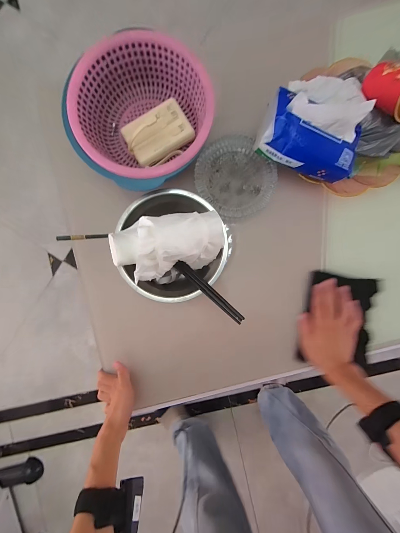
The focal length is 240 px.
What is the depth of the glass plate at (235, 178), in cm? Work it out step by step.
Edge pixels: (205, 146), (263, 207)
Real size: about 15.6 cm
Apparent size = sqrt((263 - 205)^2 + (207 - 146)^2) = 84 px
Depth = focal length * real size / apparent size = 240 * 15.6 / 84 = 44.6 cm
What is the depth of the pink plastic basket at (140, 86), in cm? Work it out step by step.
Edge pixels: (137, 28), (137, 190)
Real size: about 26.0 cm
Apparent size = 190 - 28 = 162 px
Depth = focal length * real size / apparent size = 240 * 26.0 / 162 = 38.5 cm
